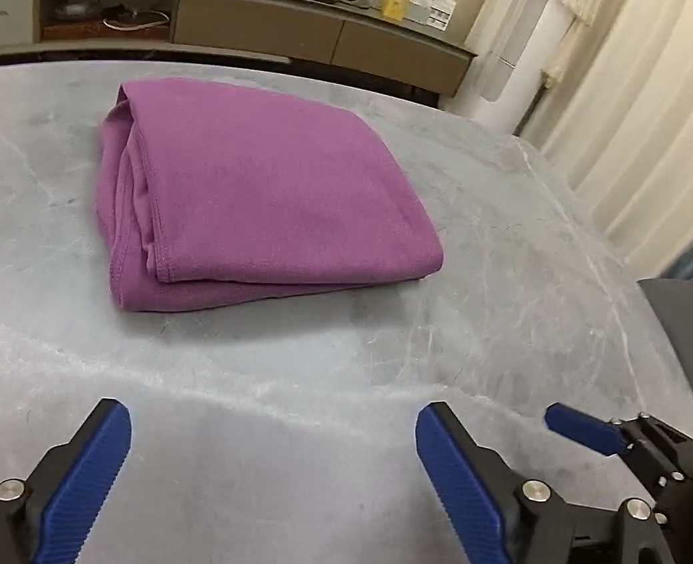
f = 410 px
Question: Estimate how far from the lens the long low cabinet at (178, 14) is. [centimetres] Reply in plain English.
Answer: The z-distance from the camera to the long low cabinet at (178, 14) is 106.4 cm.

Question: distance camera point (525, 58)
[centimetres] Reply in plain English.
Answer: The depth of point (525, 58) is 141.7 cm.

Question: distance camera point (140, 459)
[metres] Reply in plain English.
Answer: From the lens, point (140, 459) is about 0.158 m away.

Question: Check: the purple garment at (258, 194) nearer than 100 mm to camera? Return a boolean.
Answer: False

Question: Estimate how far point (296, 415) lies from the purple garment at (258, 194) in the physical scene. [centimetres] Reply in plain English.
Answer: From the purple garment at (258, 194) to point (296, 415) it is 12.8 cm.

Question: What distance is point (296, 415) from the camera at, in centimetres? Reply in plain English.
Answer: The z-distance from the camera to point (296, 415) is 20.4 cm.

